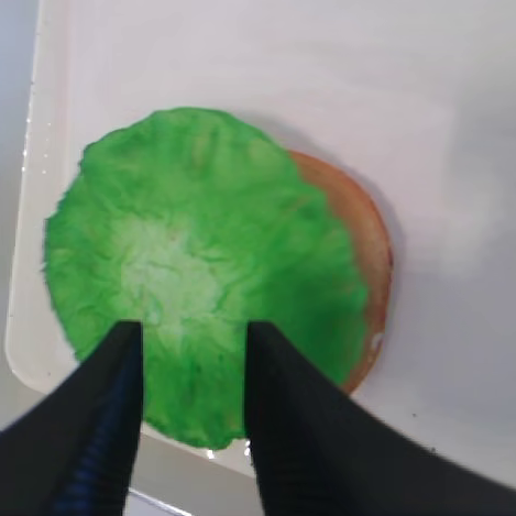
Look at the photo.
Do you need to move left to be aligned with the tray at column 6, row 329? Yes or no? yes
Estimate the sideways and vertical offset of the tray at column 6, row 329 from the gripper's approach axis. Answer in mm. Move the gripper 89 mm left and 64 mm down.
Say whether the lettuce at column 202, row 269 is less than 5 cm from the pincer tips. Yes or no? no
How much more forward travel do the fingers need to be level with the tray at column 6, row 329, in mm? 122 mm ahead.
